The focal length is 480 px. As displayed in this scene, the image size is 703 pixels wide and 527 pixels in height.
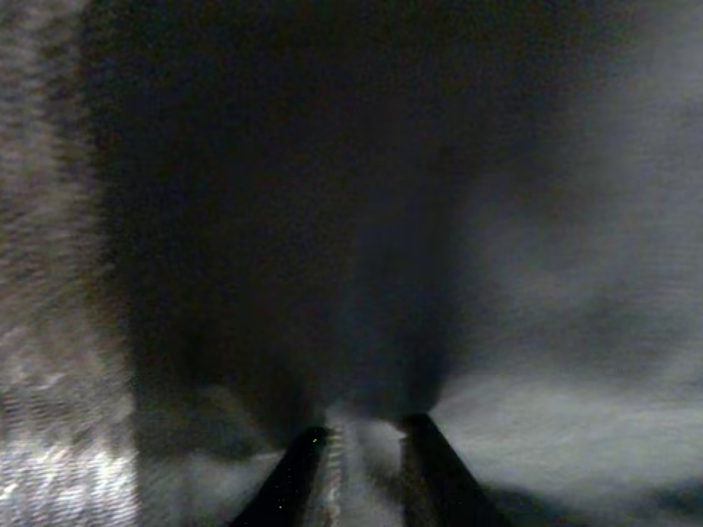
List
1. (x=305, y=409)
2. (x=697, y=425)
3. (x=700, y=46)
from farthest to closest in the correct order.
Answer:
(x=697, y=425), (x=305, y=409), (x=700, y=46)

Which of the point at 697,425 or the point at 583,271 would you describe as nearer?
the point at 583,271

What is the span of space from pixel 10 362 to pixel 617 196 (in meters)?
0.11

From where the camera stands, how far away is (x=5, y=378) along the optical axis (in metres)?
0.08

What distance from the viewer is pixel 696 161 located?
8.3 cm

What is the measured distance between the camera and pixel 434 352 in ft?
0.31

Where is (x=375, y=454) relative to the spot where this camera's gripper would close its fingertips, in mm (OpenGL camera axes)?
(5, -9, -11)

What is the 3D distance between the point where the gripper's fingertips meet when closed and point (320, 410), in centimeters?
0.8

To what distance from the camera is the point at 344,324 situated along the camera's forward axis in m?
0.09

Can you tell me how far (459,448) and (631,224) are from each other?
0.203ft

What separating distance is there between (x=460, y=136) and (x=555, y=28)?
0.02 meters

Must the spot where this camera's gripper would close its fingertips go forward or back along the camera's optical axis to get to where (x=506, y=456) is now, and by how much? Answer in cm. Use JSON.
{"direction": "forward", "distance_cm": 2.1}

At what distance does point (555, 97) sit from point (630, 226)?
31mm

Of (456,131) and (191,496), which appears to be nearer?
(456,131)

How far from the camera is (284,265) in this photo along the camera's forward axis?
80 millimetres

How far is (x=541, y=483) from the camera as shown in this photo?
4.94 inches

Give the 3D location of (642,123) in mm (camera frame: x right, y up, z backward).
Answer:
(48, 23, -78)

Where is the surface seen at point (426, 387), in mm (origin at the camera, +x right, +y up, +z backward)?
(16, -26, -99)

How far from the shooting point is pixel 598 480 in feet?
0.43

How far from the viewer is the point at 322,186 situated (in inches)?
2.95

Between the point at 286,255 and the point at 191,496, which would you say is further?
the point at 191,496

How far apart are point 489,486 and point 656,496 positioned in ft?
0.21

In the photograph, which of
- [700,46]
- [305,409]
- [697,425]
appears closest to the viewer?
[700,46]

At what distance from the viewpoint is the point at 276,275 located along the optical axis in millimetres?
81

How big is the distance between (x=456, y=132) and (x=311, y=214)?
0.03 m

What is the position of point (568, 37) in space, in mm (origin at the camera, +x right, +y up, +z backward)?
(32, 33, -69)

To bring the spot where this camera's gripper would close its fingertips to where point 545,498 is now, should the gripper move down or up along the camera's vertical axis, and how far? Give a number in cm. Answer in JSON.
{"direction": "down", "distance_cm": 3.1}
